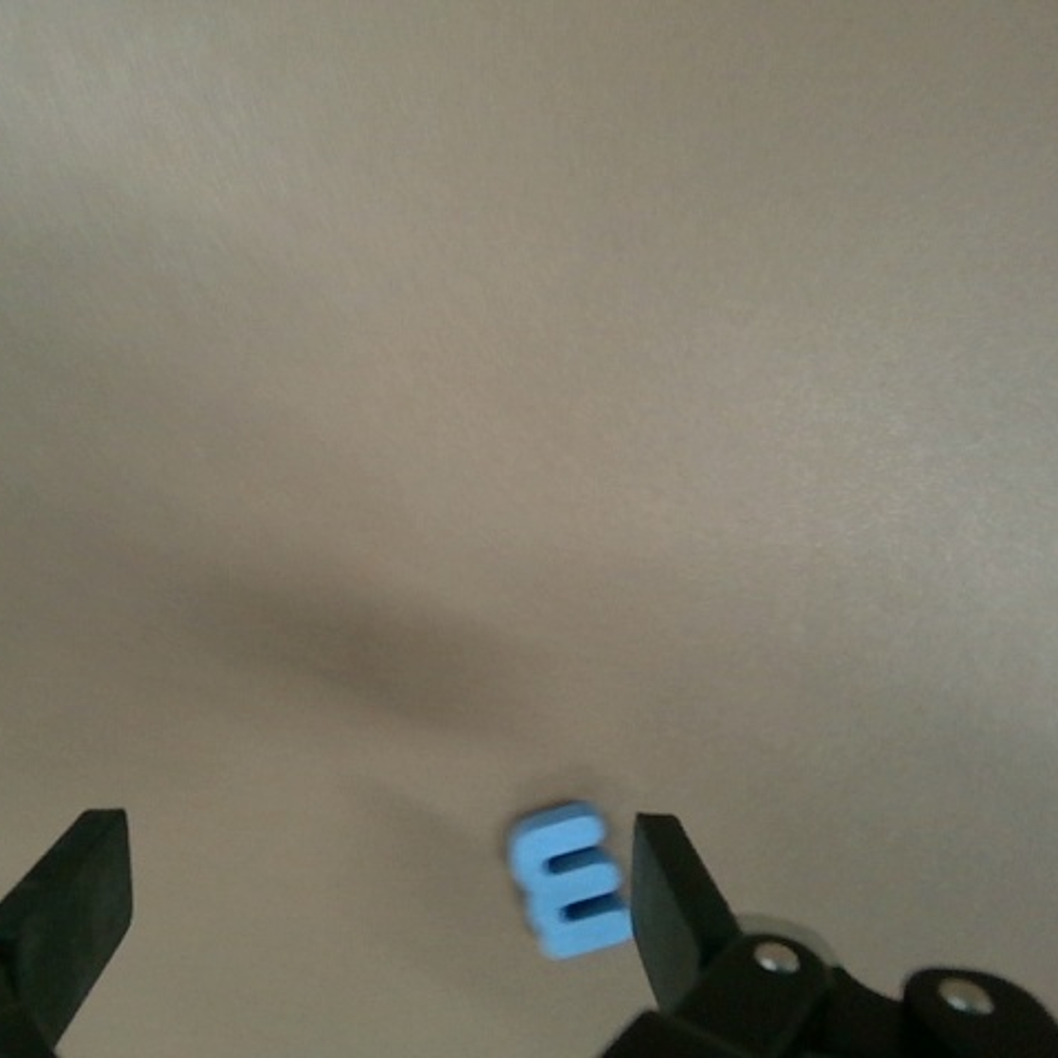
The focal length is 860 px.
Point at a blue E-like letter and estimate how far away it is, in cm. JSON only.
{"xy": [569, 887], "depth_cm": 21.3}
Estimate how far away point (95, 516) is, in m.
0.21
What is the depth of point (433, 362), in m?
0.20
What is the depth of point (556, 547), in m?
0.21
